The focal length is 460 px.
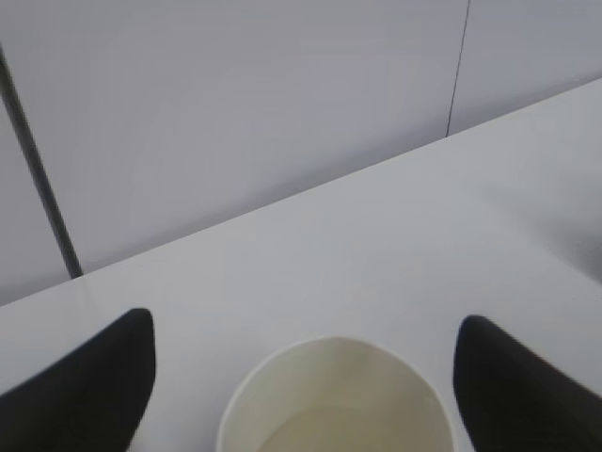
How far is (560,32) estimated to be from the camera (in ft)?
1.808

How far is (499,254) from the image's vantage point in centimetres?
34.4

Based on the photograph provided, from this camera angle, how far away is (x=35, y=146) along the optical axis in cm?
28.6

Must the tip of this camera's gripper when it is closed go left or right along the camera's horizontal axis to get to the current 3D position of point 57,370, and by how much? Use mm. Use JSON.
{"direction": "left", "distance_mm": 48}

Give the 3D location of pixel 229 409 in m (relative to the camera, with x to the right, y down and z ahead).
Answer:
(-0.023, 0.065, 0.152)

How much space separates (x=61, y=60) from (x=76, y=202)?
0.095 meters

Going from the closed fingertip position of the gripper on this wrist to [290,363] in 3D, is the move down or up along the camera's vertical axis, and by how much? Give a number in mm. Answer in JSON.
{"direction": "down", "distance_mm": 25}

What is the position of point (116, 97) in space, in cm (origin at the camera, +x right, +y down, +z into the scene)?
(-11.8, -7.3, 29.9)

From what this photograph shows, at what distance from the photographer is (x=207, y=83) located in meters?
0.330

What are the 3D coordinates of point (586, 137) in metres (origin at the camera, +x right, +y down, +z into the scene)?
(0.306, -0.079, 0.500)

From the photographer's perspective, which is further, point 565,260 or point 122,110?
point 565,260

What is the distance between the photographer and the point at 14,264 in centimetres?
31.4

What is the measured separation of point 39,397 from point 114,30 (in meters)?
0.254

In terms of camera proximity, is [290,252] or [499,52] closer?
[290,252]

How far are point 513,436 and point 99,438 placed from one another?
0.266 feet

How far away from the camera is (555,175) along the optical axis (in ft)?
1.429

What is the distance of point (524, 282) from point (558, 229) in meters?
0.078

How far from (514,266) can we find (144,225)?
27.6 cm

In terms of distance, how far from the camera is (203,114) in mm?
340

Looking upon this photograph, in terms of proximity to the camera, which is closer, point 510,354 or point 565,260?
point 510,354

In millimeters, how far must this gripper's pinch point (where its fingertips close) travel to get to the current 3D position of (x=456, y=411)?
162

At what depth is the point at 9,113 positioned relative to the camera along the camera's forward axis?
269 mm

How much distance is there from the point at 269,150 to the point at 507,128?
0.960ft

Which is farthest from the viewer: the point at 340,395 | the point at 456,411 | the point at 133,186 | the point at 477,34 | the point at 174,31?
the point at 477,34

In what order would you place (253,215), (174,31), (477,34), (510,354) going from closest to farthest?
1. (510,354)
2. (174,31)
3. (253,215)
4. (477,34)

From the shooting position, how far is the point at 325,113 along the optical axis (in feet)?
1.344

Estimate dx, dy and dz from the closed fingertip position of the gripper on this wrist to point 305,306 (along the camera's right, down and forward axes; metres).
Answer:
(0.001, 0.031, 0.185)
